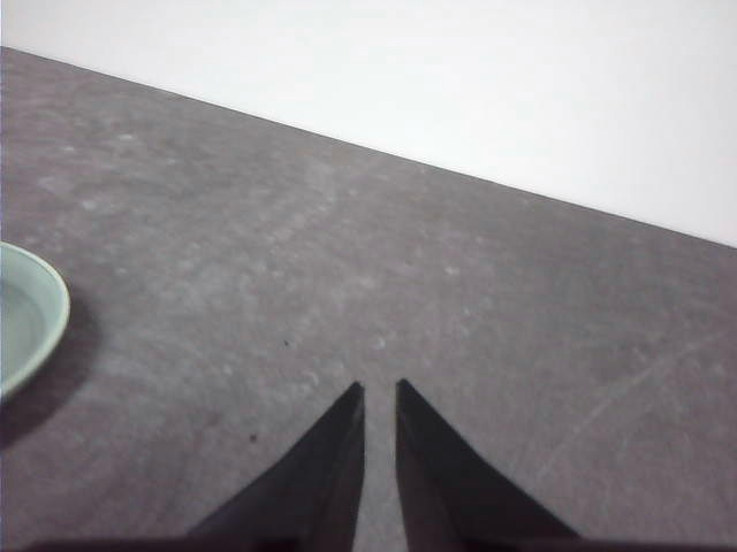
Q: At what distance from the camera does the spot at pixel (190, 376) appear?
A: About 31.1 centimeters from the camera.
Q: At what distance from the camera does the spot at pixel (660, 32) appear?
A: About 58.0 centimeters from the camera.
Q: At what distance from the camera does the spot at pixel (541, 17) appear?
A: About 60.7 centimeters from the camera.
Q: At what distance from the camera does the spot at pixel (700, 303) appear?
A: About 52.3 centimeters from the camera.
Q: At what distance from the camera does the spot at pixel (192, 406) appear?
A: About 29.1 centimeters from the camera.
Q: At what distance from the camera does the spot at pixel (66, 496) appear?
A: About 23.3 centimeters from the camera.
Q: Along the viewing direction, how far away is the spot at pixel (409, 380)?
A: Its depth is about 34.6 centimeters.
